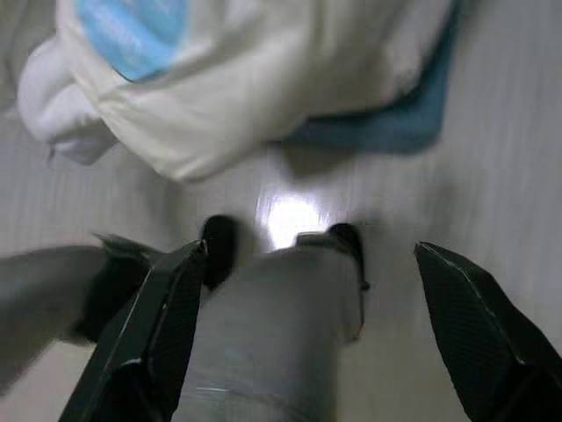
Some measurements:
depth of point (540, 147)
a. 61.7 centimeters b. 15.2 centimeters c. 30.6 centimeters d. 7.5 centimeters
a.
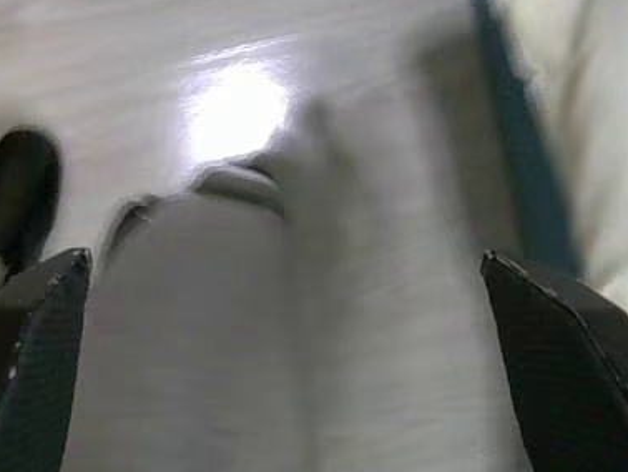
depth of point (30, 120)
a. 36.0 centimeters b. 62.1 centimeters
b.
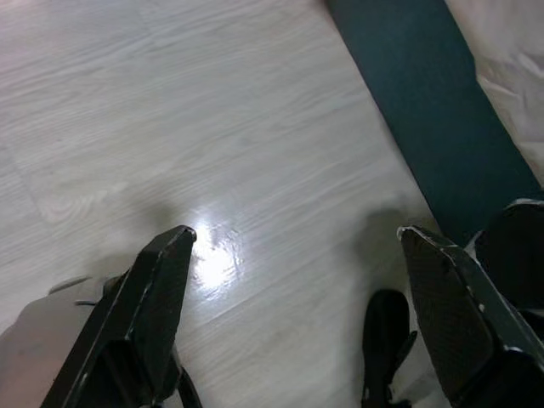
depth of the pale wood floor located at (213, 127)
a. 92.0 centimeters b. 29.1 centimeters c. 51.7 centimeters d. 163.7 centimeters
c.
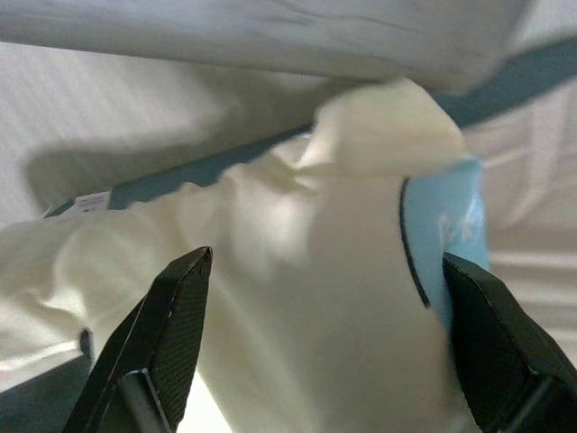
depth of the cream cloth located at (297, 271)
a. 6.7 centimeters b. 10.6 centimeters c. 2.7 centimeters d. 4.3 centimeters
b.
